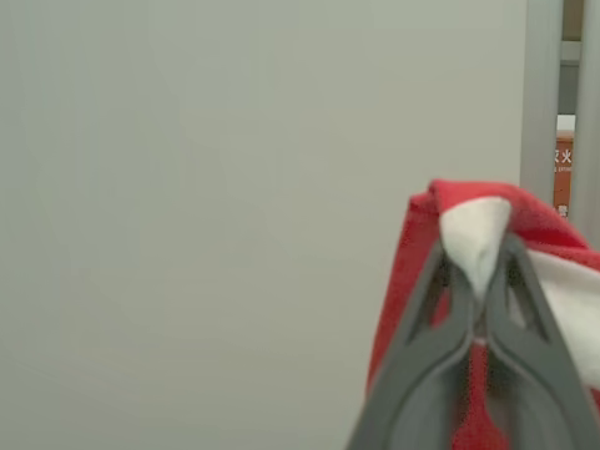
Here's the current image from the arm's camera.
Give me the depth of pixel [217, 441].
0.56 meters
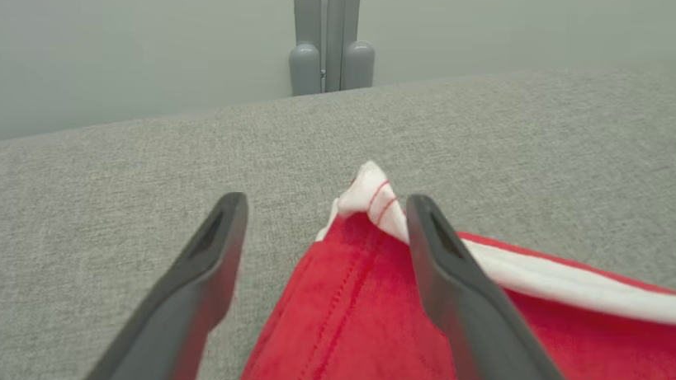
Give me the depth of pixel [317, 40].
0.50 meters
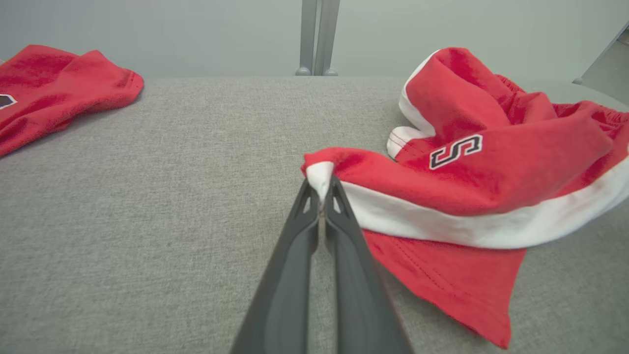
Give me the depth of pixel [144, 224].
0.14 meters
